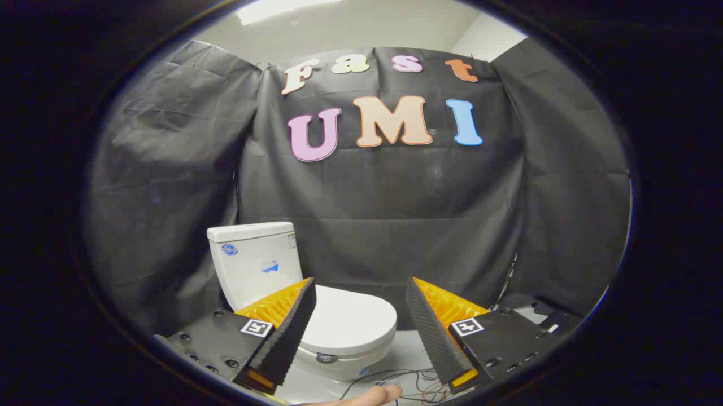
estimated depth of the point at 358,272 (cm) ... 87
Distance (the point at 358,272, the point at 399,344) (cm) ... 48
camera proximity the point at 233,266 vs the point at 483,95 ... point at 233,266
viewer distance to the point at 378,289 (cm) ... 86
